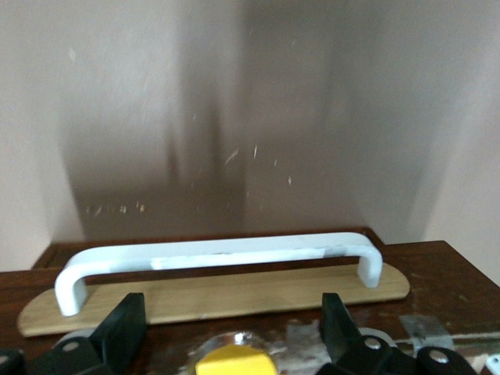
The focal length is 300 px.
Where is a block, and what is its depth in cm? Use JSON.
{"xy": [233, 363], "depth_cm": 12.7}
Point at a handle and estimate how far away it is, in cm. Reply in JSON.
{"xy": [219, 253], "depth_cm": 14.6}
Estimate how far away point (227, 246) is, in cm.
15.0
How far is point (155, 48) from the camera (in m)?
0.237
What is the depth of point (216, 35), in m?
0.239
